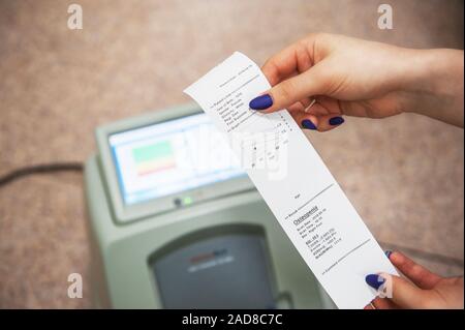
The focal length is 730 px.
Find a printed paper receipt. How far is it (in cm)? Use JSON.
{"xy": [292, 183], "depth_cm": 59.4}
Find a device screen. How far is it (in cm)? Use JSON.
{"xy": [171, 158], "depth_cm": 76.8}
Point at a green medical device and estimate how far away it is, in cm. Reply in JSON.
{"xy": [184, 222], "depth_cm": 76.6}
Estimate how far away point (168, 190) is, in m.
0.775
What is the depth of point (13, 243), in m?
0.968
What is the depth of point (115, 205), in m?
0.762
